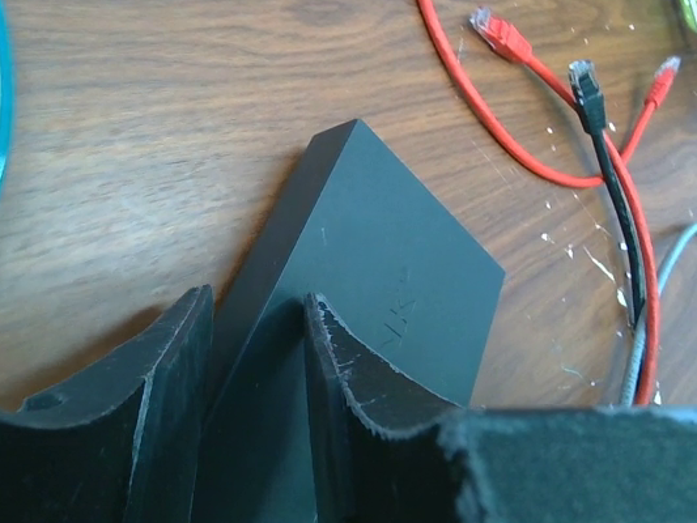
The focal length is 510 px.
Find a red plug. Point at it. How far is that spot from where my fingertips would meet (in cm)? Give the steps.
Where the fingertips would meet: at (258, 304), depth ~ 14.8 cm
Red plug: at (501, 33), depth ~ 27.5 cm
Ahead = object depth - fingertip depth = 27.5 - 14.8 = 12.7 cm
Right of the fingertips ~ 12.5 cm
Down from the fingertips ~ -12.6 cm
Total distance = sqrt(ahead**2 + right**2 + down**2) = sqrt(12.7**2 + 12.5**2 + (-12.6)**2) = 21.8 cm
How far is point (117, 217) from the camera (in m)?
0.157
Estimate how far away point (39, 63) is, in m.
0.151
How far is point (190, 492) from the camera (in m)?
0.096
